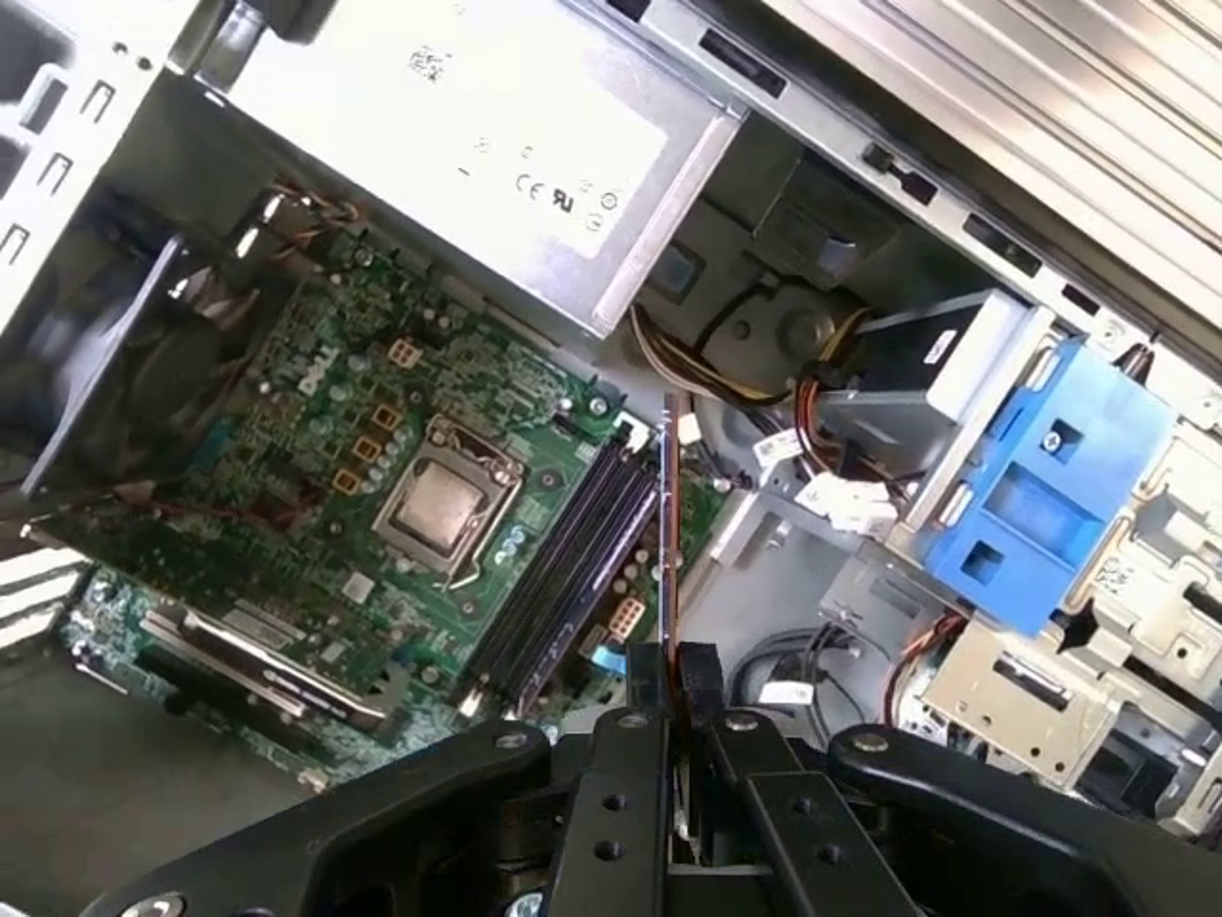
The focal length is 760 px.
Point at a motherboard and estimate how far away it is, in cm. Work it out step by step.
Location: (401, 553)
Edges: (249, 739), (500, 322)
Size in the image = sqrt((500 - 249)^2 + (739 - 322)^2) = 487 px
Actual size ≈ 24.1 cm
Depth = focal length * actual size / size in the image = 760 * 24.1 / 487 = 37.6 cm
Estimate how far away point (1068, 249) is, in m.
0.22
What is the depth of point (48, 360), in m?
0.22
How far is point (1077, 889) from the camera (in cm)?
8.2
